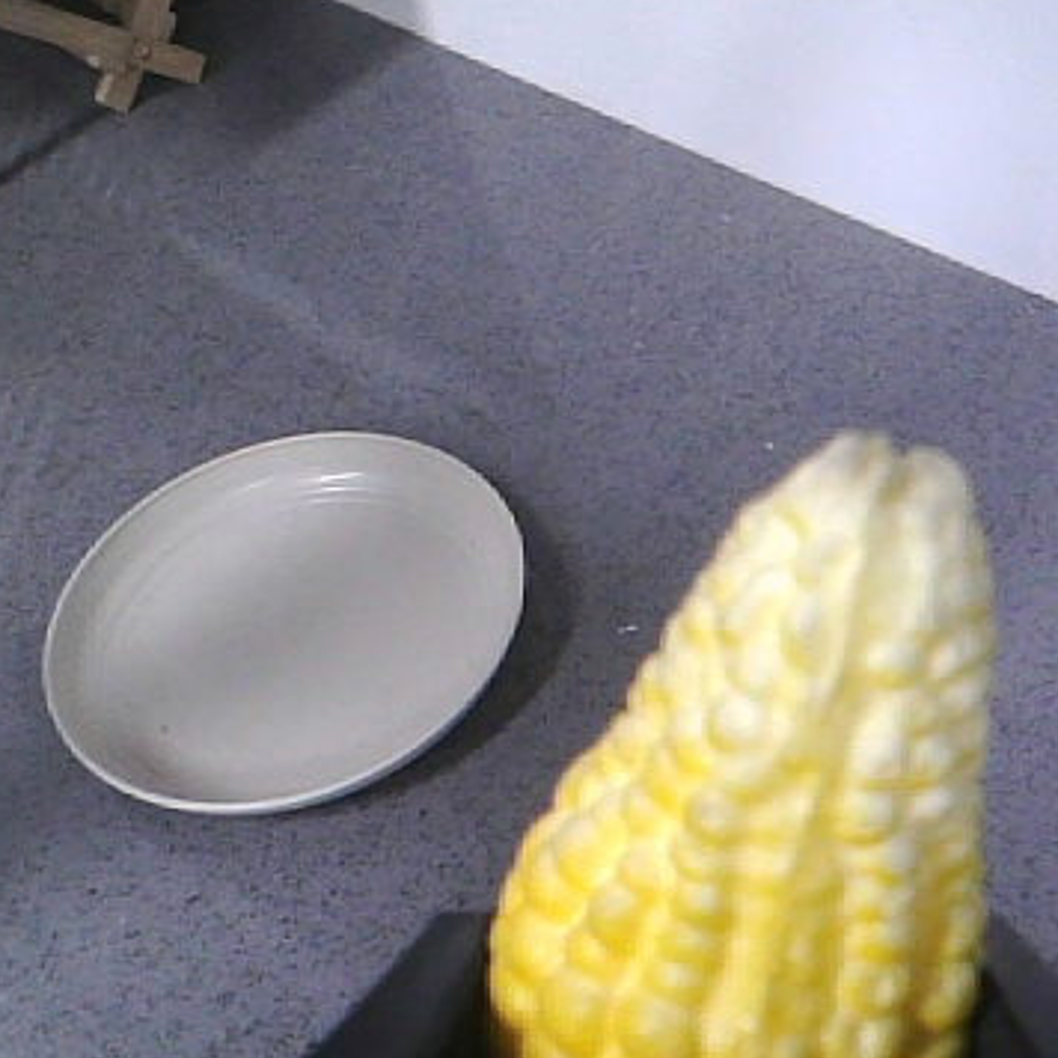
Input: If a pan meant to centre the wooden stand at pixel [135, 46] went the right way but far too far, which edge of the view would the wooden stand at pixel [135, 46] drift toward, left or right?
Output: right
Input: As a diptych made by cutting this image in two, which panel shows the cob, left or right?
Output: right
